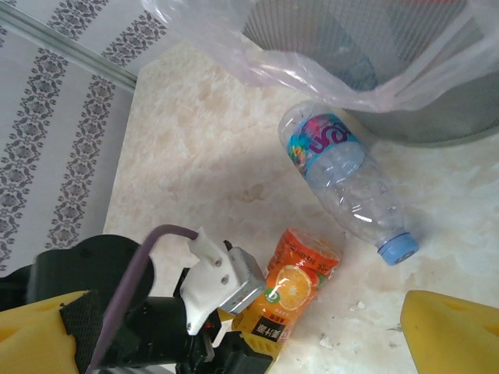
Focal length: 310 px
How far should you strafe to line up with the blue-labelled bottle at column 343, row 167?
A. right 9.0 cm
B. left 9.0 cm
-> A
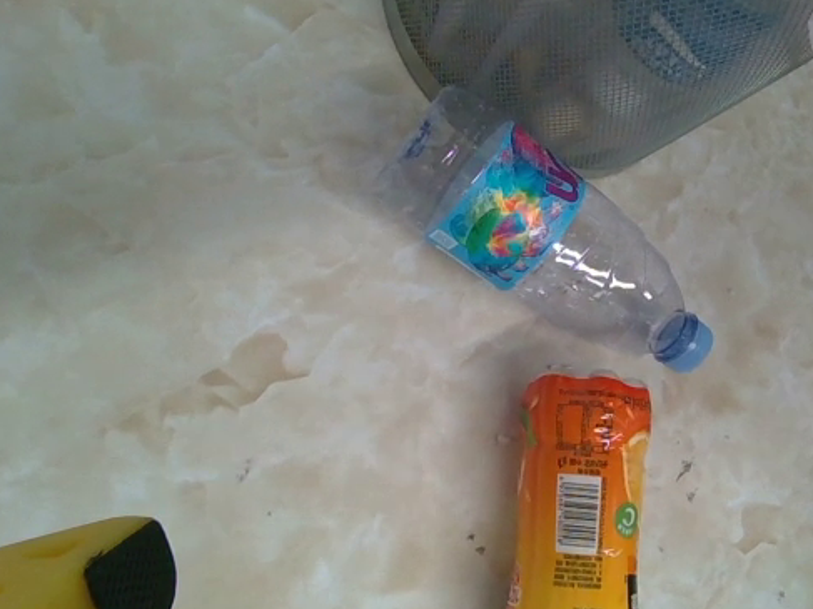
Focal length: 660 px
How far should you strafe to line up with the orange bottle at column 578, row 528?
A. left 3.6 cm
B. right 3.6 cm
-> B
